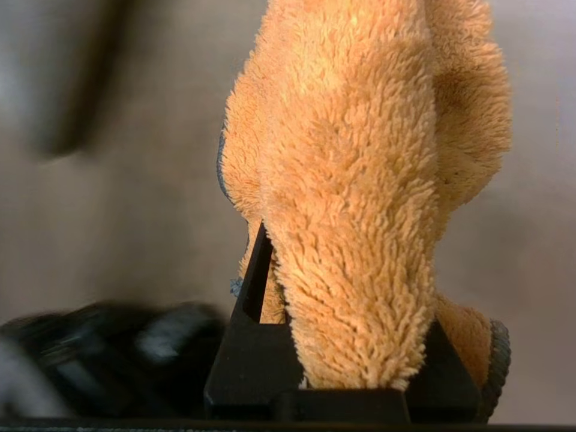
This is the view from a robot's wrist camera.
Need depth of pixel (542, 107) from the camera. [centimeters] Number only.
30.6

So how far away from us is pixel (184, 171) in this picture, in centimeters? Number only.
55.7

Please determine how far apart pixel (542, 107) and pixel (38, 235) are. [centimeters] Number only.
91.9

Pixel (192, 149) is how far from the camera, in centimeters? Number only.
53.5

